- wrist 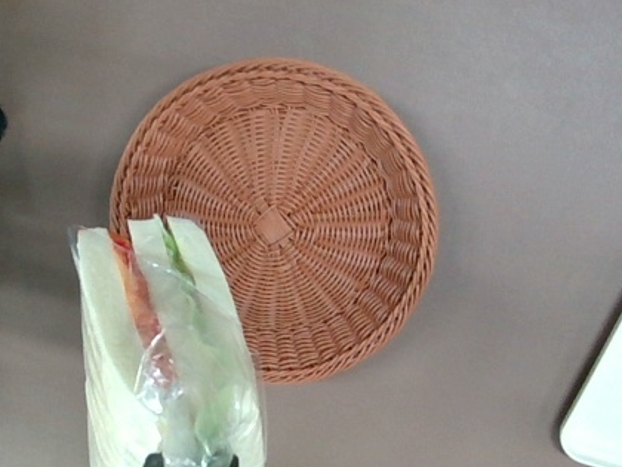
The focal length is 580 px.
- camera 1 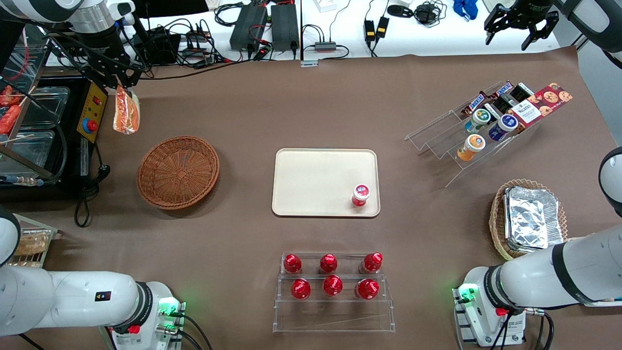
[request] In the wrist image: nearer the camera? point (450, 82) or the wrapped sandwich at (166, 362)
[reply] wrapped sandwich at (166, 362)
